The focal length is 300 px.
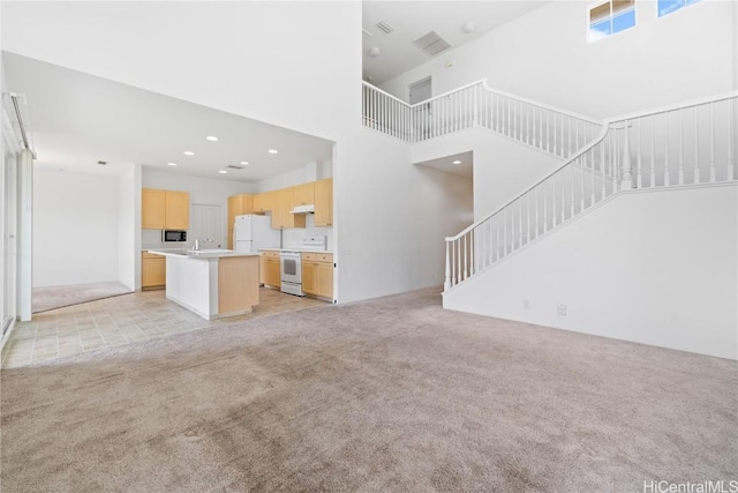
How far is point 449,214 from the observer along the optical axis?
764 cm

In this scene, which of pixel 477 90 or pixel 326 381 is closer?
pixel 326 381

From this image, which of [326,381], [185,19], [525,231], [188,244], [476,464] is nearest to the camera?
[476,464]

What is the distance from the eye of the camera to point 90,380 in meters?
2.42

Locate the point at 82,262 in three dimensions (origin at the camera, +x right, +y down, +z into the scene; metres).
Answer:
(-7.09, 0.40, 7.50)

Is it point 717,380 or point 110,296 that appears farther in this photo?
point 110,296

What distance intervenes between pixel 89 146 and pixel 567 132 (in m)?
8.33

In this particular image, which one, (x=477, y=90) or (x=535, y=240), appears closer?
(x=535, y=240)

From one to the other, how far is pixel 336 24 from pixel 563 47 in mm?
4353

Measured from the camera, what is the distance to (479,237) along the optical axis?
538cm

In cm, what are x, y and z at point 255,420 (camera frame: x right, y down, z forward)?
(-71, 108, 188)

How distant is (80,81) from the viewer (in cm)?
314

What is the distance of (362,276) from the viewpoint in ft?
18.8

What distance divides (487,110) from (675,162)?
2.92 m

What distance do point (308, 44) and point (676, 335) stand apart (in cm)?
608

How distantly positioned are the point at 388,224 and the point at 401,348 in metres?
3.32

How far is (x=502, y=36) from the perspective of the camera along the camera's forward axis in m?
6.67

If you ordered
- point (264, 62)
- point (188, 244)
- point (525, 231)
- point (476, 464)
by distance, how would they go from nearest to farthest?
point (476, 464), point (264, 62), point (525, 231), point (188, 244)

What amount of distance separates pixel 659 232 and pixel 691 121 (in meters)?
2.81

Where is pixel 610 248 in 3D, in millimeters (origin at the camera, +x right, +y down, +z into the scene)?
(2814, 27, 3527)

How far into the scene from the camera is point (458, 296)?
482cm

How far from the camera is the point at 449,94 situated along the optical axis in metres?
6.03

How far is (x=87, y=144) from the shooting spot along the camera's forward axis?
5.26m
